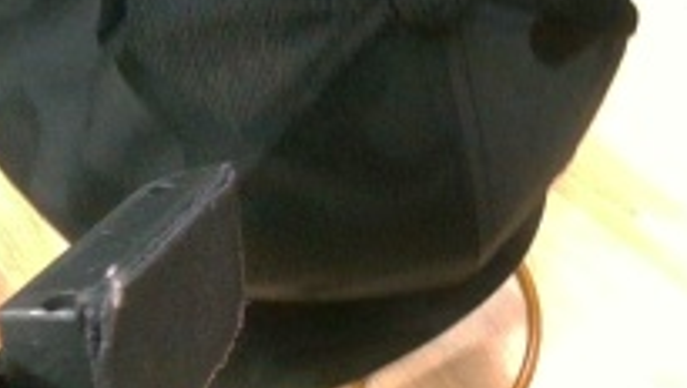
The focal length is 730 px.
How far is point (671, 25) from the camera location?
1.493ft

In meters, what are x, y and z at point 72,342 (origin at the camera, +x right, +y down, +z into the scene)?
(-0.023, 0.013, 0.066)

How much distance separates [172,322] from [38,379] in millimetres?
15

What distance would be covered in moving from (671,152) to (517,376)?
165 millimetres

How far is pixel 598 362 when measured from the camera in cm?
30.4

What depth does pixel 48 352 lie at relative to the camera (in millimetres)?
66

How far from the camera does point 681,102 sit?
1.331 feet

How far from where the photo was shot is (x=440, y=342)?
32.1cm

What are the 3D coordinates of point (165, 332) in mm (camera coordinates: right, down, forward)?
(-18, 14, 77)

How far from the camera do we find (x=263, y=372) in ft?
0.94

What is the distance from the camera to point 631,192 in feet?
1.20

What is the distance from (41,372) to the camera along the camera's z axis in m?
0.07

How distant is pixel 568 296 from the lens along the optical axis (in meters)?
0.33

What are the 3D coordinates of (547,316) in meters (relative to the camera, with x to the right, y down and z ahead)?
(0.093, 0.055, 0.322)

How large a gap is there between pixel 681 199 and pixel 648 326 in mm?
82
